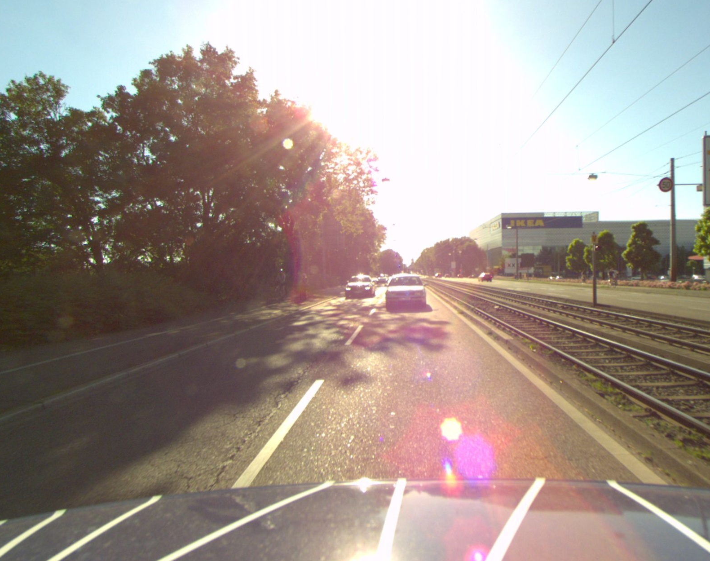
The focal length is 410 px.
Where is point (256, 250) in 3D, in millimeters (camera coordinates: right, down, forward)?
(-5336, -1676, 23869)

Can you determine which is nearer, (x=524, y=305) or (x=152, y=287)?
(x=152, y=287)

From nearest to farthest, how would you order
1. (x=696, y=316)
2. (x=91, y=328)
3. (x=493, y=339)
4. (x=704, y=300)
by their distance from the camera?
(x=493, y=339) < (x=91, y=328) < (x=696, y=316) < (x=704, y=300)

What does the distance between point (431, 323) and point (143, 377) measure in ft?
25.2

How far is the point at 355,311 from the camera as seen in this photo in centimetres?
1773

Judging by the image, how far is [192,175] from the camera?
16473mm

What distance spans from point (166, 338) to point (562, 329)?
10.8 m

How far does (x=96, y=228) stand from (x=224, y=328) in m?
12.3

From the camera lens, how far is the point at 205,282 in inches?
745

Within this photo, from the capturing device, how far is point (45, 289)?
1194cm

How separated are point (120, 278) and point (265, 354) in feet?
28.3

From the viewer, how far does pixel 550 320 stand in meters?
13.6

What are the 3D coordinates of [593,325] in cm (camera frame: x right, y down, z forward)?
(766, 145, 1226)

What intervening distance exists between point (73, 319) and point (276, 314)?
24.3 feet

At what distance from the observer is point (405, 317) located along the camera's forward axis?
1420 cm

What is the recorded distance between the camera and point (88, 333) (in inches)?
476

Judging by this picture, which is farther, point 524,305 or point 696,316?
point 524,305

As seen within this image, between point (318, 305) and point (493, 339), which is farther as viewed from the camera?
point (318, 305)

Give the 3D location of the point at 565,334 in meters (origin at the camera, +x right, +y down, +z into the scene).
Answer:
(5.85, 1.51, 10.66)

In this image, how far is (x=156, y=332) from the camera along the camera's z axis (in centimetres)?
1312

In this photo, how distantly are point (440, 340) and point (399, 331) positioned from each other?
6.32 feet

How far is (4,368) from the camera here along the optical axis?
8.37 m

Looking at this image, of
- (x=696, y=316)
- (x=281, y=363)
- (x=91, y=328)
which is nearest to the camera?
(x=281, y=363)
